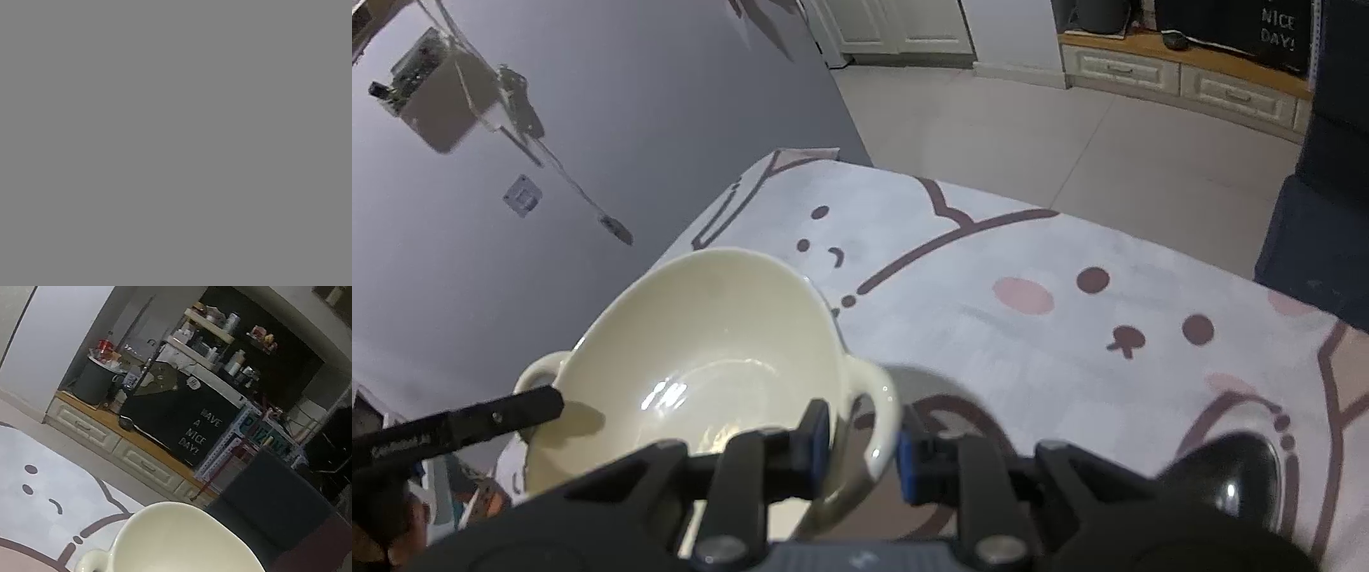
(1) between the surface at 133,369 and the surface at 302,319 which is further from camera
Answer in JSON.
Solution: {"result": "surface at 133,369"}
(2) distance from camera to the surface at 97,544 in m? Answer in JSON.
Solution: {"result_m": 0.40}
(3) Is the surface at 242,519 further away from the camera than the surface at 68,419? Answer in JSON.
Solution: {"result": false}
